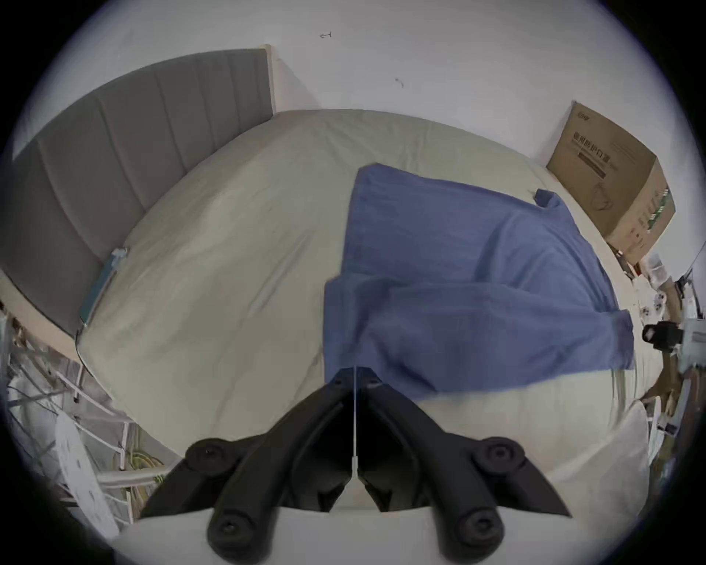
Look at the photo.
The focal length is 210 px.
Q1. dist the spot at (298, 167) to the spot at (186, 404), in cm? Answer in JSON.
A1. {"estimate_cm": 41.0}

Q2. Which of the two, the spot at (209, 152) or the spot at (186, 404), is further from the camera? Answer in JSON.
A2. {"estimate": "spot at (209, 152)"}

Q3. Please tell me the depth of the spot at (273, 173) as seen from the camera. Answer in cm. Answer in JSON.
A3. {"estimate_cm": 34.7}

